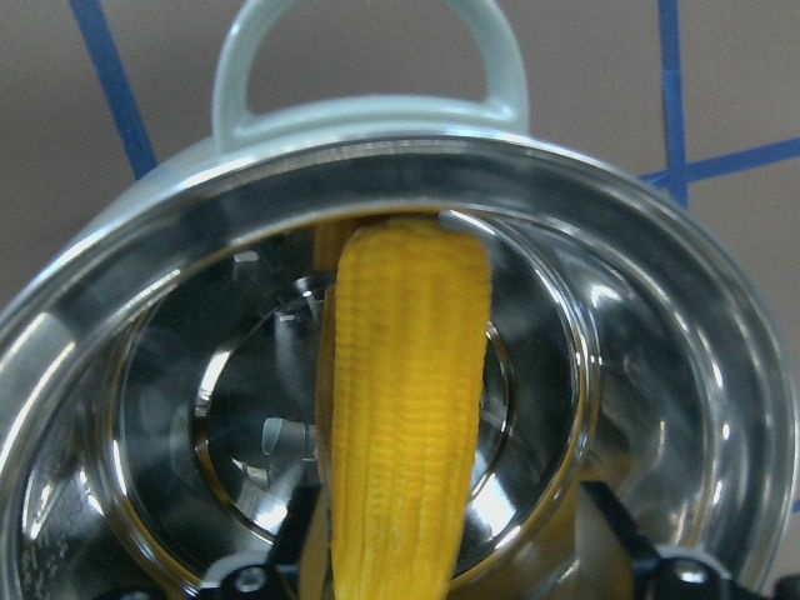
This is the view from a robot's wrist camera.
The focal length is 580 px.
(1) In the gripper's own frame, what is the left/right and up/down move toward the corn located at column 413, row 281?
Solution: Left: 1.0cm / up: 6.3cm
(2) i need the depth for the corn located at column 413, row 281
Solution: 15.8cm
